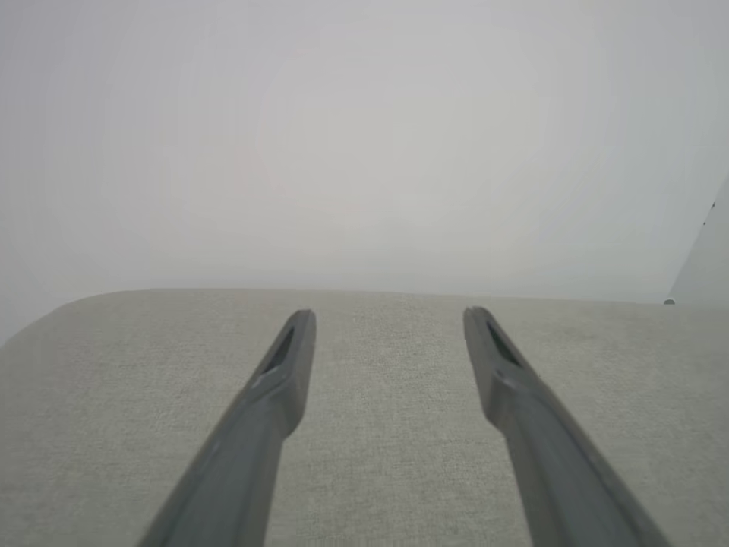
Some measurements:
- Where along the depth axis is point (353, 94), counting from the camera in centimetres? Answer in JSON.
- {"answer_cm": 48.5}
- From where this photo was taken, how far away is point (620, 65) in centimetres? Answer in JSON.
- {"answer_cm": 49.5}
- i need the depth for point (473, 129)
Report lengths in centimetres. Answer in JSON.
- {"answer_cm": 52.4}
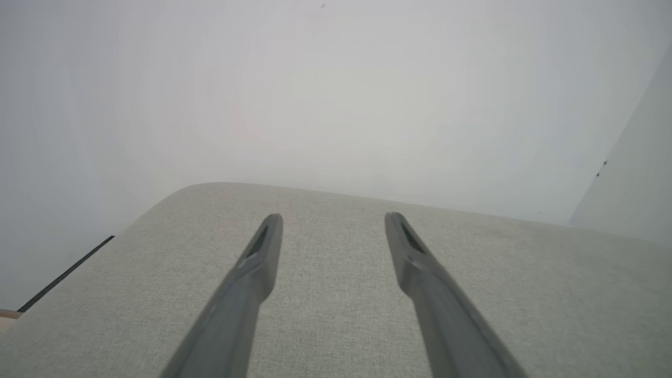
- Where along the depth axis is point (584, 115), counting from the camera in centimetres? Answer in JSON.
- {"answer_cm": 59.3}
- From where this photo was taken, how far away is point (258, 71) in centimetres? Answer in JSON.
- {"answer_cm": 53.7}
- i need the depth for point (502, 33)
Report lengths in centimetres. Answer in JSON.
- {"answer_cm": 50.7}
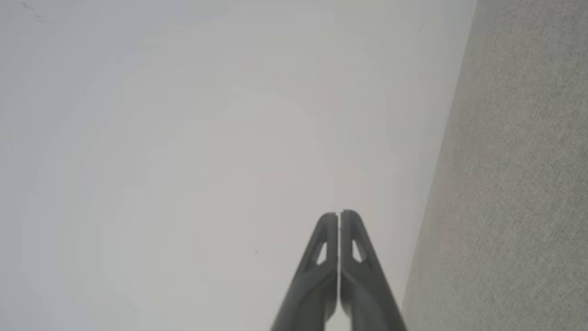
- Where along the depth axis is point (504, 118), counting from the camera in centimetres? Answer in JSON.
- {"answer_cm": 23.1}
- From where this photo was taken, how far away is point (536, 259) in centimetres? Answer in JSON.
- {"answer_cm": 18.6}
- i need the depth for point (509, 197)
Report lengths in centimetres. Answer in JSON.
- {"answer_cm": 21.9}
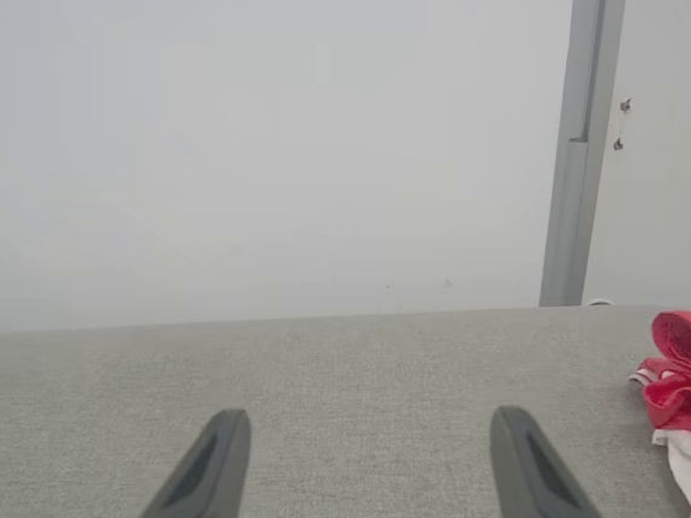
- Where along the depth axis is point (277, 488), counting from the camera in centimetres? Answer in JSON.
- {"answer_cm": 27.5}
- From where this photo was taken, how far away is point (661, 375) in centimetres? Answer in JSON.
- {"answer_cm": 28.0}
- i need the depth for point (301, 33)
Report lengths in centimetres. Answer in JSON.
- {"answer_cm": 55.4}
